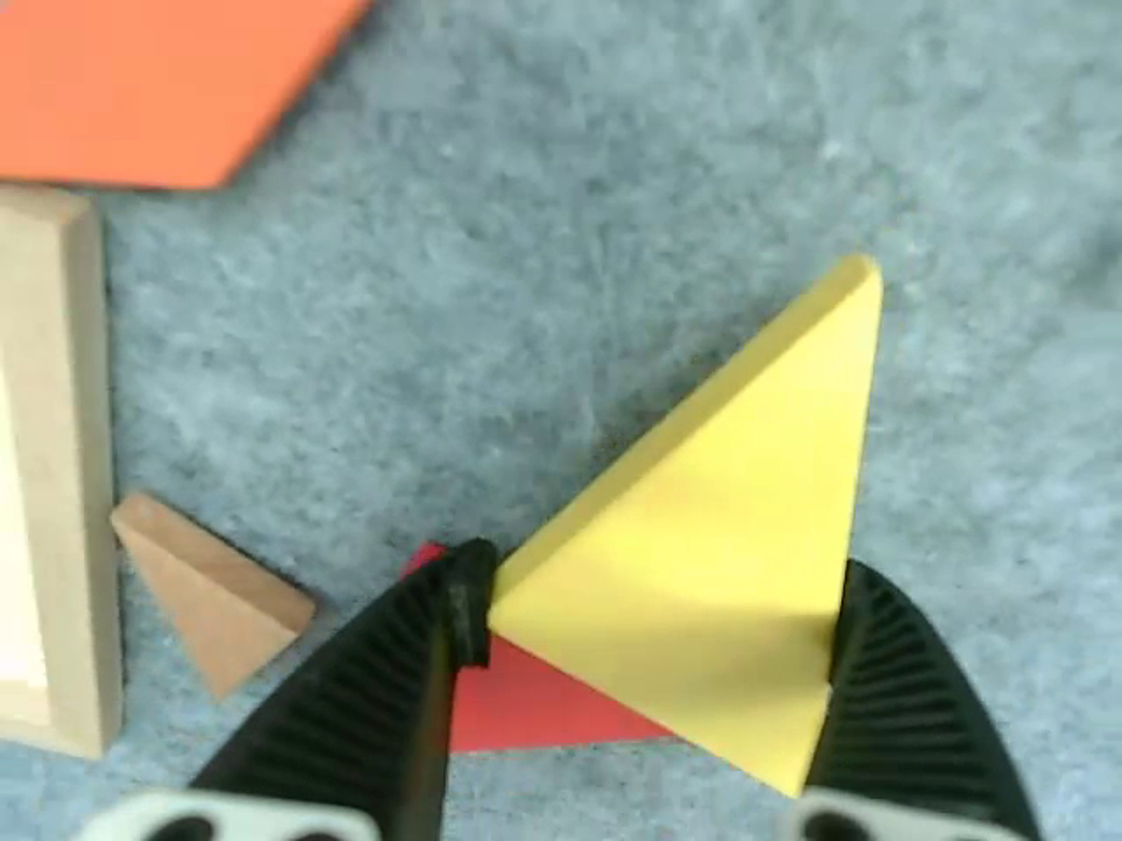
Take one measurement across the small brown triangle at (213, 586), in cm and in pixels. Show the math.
Actual size: about 3.6 cm
Opposite edges: (137, 493), (273, 658)
Size in the image = sqrt((273 - 137)^2 + (658 - 493)^2) = 214 px
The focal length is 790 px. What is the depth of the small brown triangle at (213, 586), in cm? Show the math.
Depth = focal length * actual size / size in the image = 790 * 3.6 / 214 = 13.3 cm
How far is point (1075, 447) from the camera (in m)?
0.114
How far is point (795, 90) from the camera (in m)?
0.089
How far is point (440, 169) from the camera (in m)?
0.097
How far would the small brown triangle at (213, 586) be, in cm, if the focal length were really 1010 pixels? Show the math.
Depth = focal length * actual size / size in the image = 1010 * 3.6 / 214 = 17.0 cm
